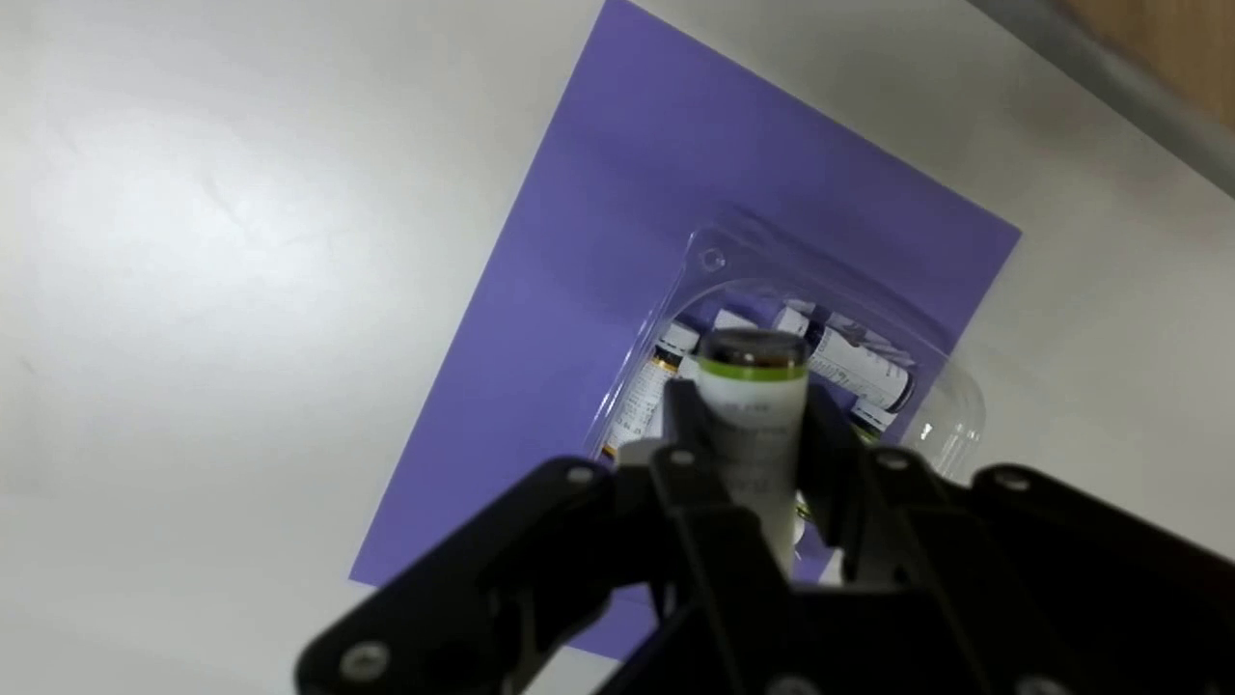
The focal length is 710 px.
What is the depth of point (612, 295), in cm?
36.8
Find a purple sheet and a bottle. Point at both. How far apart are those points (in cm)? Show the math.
Purple sheet: at (679, 138), depth ≈ 35.3 cm
Bottle: at (842, 363), depth ≈ 36.5 cm
Offset across the image ≈ 14.1 cm
Depth offset = 36.5 - 35.3 = 1.2 cm
Distance = √(offset across the image² + depth offset²) = √(14.1² + 1.2²) = 14.2 cm
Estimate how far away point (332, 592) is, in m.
0.388
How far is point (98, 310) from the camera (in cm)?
33.1
